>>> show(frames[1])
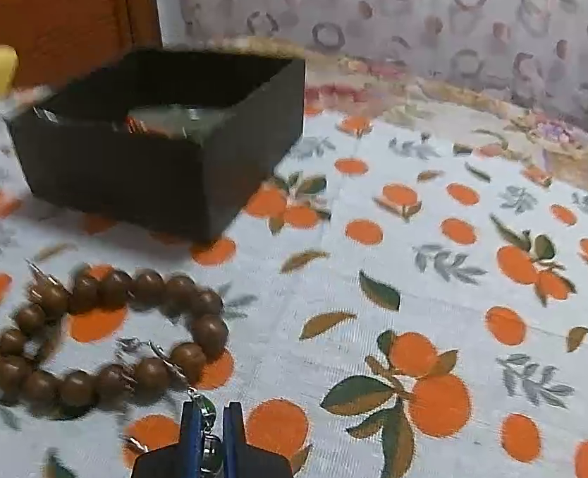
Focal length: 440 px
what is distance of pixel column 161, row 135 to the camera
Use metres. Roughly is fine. 0.17 metres
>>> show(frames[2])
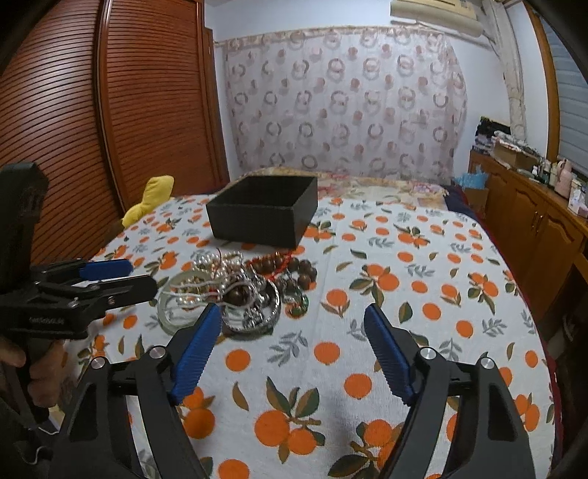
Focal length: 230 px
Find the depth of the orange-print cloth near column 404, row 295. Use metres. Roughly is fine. 0.21 metres
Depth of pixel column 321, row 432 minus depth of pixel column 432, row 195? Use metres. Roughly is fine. -0.99 metres
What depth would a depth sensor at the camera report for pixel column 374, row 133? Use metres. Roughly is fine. 1.78 metres
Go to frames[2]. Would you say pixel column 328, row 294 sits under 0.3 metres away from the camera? Yes
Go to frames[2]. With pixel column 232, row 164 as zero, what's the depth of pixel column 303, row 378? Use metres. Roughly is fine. -2.16 metres
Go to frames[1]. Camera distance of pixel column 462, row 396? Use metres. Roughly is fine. 0.15 metres
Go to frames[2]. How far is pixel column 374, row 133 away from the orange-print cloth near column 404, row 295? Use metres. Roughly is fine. 2.01 metres
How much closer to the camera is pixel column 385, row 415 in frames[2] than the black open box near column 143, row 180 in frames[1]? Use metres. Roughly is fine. 0.07 metres
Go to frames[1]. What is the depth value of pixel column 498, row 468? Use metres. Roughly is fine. 0.12 metres
